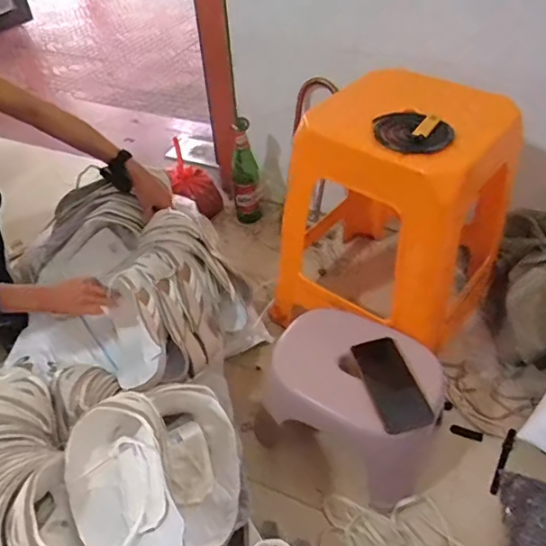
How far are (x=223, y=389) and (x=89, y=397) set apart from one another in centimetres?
26.8

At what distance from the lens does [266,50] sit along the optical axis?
1.21 m

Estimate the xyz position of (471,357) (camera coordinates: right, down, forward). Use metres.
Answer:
(0.412, 0.174, 1.045)

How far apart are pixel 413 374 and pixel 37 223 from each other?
4.531 ft

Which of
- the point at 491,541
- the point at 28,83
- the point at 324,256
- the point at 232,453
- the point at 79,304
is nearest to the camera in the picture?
the point at 232,453

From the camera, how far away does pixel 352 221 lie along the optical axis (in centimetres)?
143.2

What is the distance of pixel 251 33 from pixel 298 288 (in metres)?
0.62

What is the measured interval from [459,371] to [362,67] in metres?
0.73

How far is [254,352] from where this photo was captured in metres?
1.08

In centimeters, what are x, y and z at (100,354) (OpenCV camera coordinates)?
(-36.0, 17.0, 105.3)

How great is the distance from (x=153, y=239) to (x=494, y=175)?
654 millimetres

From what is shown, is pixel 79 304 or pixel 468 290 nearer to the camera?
pixel 79 304

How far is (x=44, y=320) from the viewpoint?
1.06m

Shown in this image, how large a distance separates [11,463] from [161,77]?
1932 mm

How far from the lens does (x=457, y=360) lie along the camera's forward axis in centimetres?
104.9

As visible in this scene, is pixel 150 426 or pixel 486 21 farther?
pixel 486 21

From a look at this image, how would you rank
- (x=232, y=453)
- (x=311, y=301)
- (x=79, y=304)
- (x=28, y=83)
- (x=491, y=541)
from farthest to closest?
1. (x=28, y=83)
2. (x=311, y=301)
3. (x=79, y=304)
4. (x=491, y=541)
5. (x=232, y=453)

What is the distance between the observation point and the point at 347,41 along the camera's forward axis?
117.2cm

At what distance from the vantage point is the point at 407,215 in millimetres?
777

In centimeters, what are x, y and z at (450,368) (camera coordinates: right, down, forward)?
(36.1, 19.6, 102.8)

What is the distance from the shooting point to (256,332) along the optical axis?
1.08 meters

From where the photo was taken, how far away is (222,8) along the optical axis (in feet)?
3.77

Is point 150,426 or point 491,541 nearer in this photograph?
point 150,426
